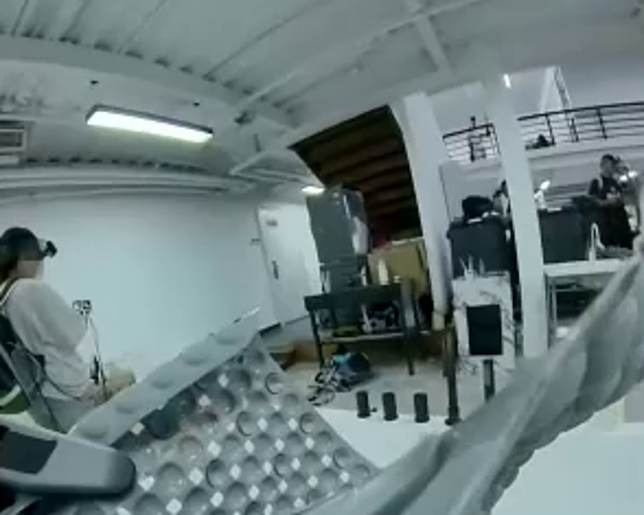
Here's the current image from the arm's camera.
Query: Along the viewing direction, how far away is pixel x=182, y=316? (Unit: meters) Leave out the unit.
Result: 3.76
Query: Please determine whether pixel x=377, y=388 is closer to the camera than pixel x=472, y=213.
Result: yes
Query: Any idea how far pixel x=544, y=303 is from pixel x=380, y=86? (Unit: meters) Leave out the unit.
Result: 2.53
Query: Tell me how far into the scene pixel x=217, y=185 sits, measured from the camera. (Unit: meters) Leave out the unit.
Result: 4.34
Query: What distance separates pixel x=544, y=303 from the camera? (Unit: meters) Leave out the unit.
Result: 2.61
